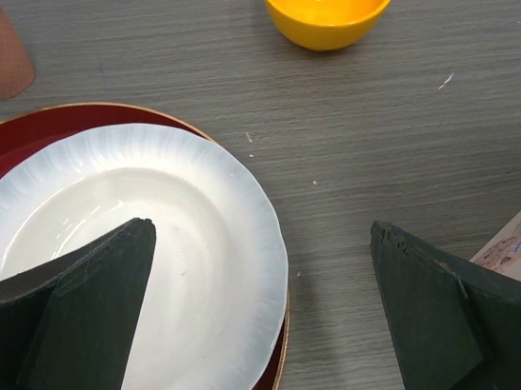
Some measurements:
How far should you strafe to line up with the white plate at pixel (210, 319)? 3 cm to the left
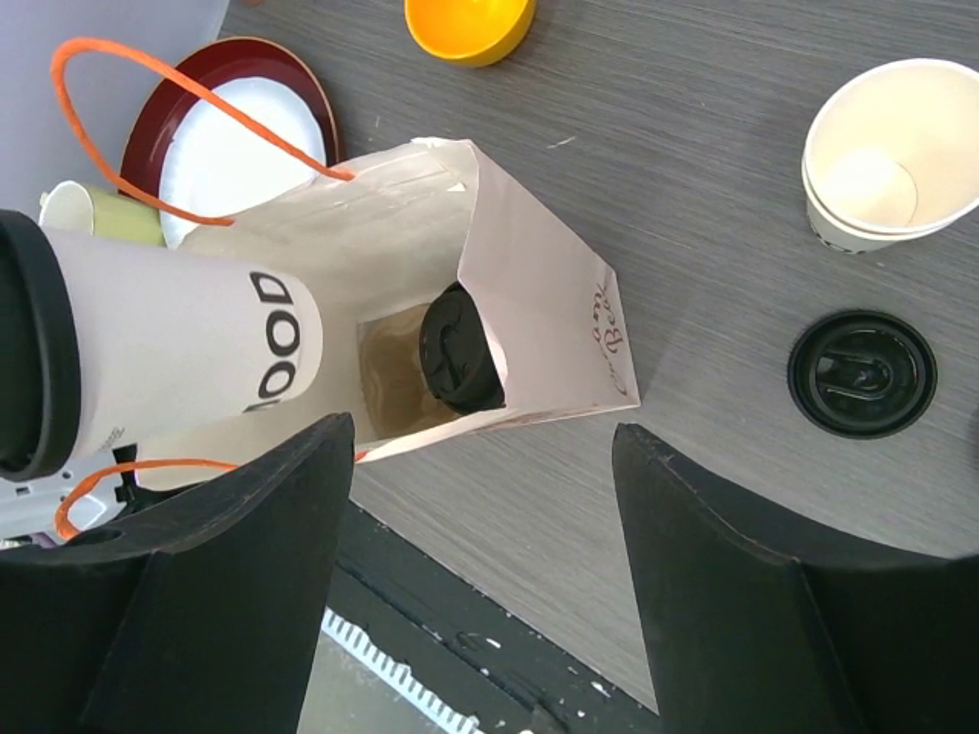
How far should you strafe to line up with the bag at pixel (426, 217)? 3 cm to the left
